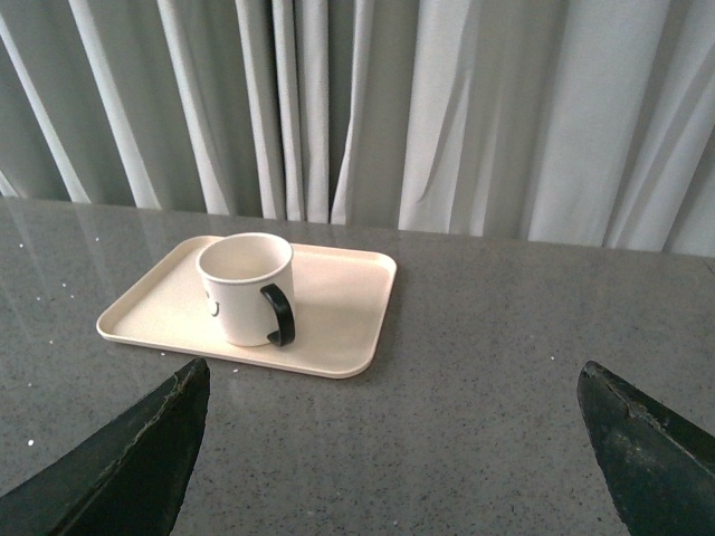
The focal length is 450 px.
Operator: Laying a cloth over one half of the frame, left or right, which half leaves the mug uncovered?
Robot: Right
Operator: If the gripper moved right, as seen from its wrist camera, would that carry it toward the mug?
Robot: No
